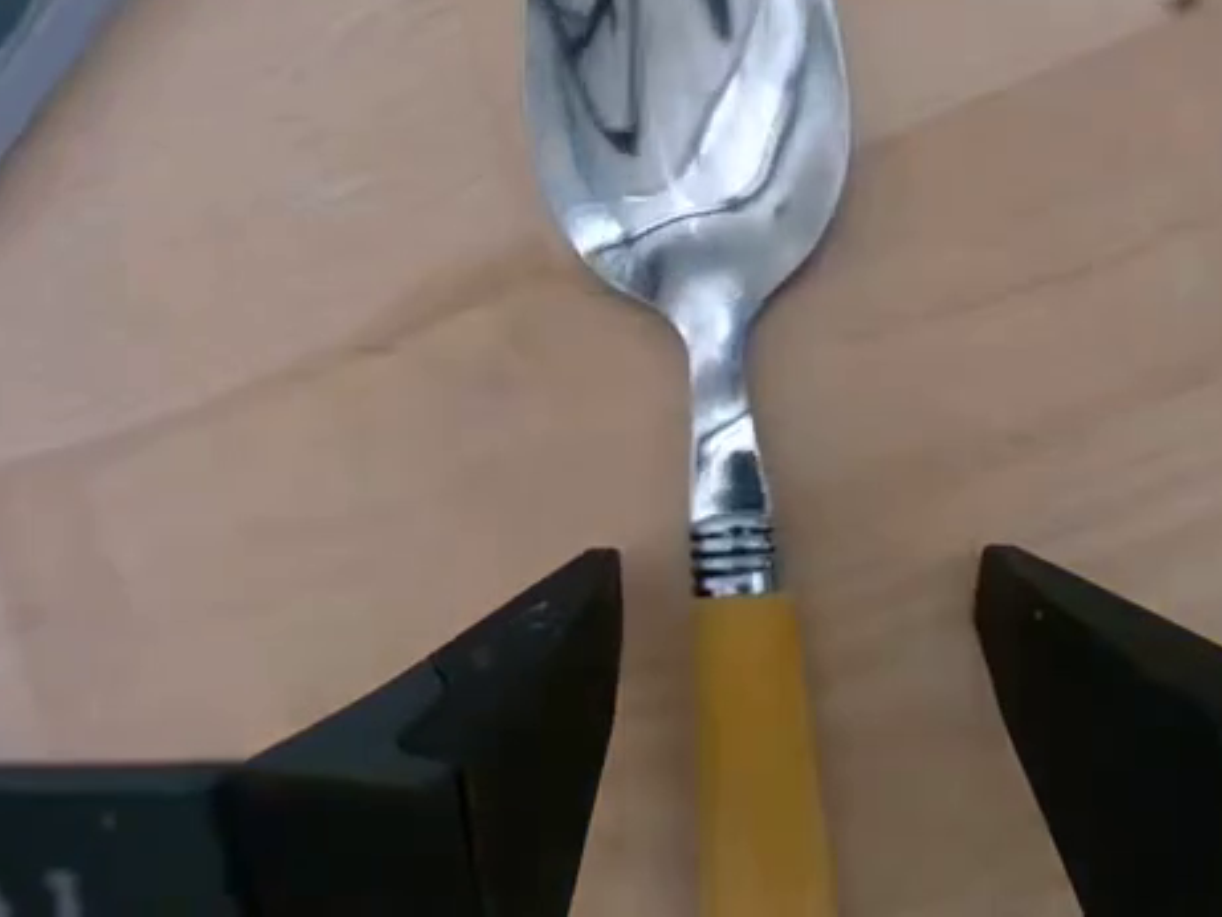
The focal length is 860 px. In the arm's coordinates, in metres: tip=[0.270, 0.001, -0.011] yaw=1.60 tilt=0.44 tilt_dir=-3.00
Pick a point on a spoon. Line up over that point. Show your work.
Spoon: pixel (690, 112)
Spot straight below the gripper: (797, 598)
Offset right in the image ~ -0.013 m
Offset up in the image ~ 0.062 m
Image right, in the arm's axes = (cos(yaw), sin(yaw)) = (cos(1.60), sin(1.60)) = (-0.029, 1.000)
Image up, in the arm's axes = (-sin(yaw), cos(yaw)) = (-1.000, -0.029)
Move = offset right * image right + offset up * image up = -0.013 * (-0.029, 1.000) + 0.062 * (-1.000, -0.029) = (-0.062, -0.015) m
Goal = tip + move = (0.270, 0.001) + (-0.062, -0.015) = (0.208, -0.014) m
Length of the move = sqrt((-0.062)**2 + (-0.015)**2) = 0.064 m
Lined up before the move (within 0.02 m)? 0.064 >= 0.02, so no
